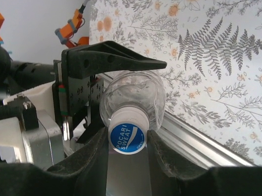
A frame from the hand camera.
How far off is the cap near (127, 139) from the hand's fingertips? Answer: 0.6 in
